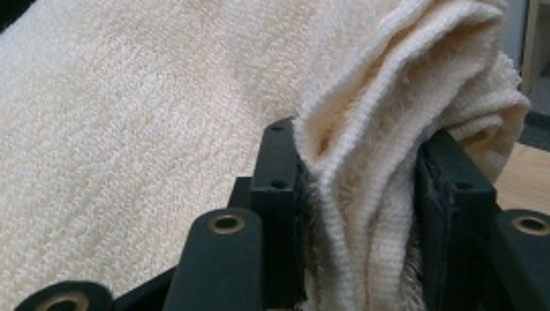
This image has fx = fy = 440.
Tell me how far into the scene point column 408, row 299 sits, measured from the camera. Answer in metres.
It's about 0.081m away.

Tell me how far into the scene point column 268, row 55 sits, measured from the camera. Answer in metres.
It's about 0.097m away.

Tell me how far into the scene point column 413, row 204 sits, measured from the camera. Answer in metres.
It's about 0.084m away.

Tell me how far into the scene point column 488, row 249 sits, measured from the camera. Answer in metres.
It's about 0.071m away.

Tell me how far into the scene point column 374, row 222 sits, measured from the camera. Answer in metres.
It's about 0.082m away.

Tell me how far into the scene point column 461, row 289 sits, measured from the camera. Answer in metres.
It's about 0.076m away.

